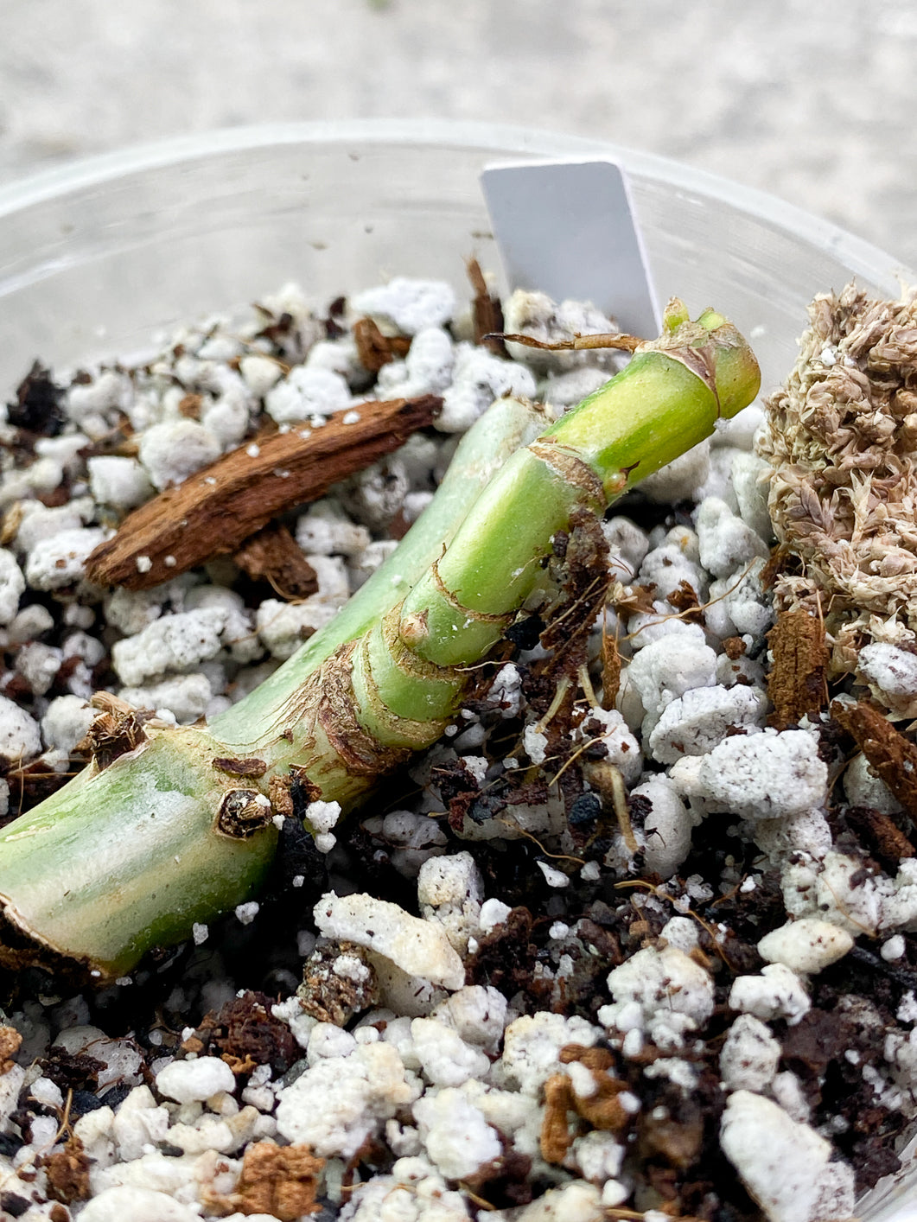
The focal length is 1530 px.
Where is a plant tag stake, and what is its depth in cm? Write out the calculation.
Pixel: (572, 236)
Edges: (495, 164), (659, 319)
Apparent size = sqrt((659 - 495)^2 + (319 - 164)^2) = 226 px
Physical size: about 2.5 cm
Distance = focal length * physical size / apparent size = 1530 * 2.5 / 226 = 16.9 cm
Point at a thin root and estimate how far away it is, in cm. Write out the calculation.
Pixel: (574, 342)
Edges: (484, 337), (645, 342)
Apparent size = sqrt((645 - 484)^2 + (342 - 337)^2) = 161 px
Physical size: about 1.4 cm
Distance = focal length * physical size / apparent size = 1530 * 1.4 / 161 = 13.3 cm
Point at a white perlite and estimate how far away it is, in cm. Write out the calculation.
Pixel: (757, 775)
Edges: (672, 779), (827, 771)
Apparent size = sqrt((827 - 672)^2 + (779 - 771)^2) = 155 px
Physical size: about 1.3 cm
Distance = focal length * physical size / apparent size = 1530 * 1.3 / 155 = 12.8 cm
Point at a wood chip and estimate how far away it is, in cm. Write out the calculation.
Pixel: (252, 490)
Edges: (88, 575), (436, 397)
Apparent size = sqrt((436 - 88)^2 + (575 - 397)^2) = 391 px
Physical size: about 4.1 cm
Distance = focal length * physical size / apparent size = 1530 * 4.1 / 391 = 16.0 cm
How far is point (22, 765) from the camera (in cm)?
15.1
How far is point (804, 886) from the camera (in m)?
0.13
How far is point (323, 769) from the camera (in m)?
0.14
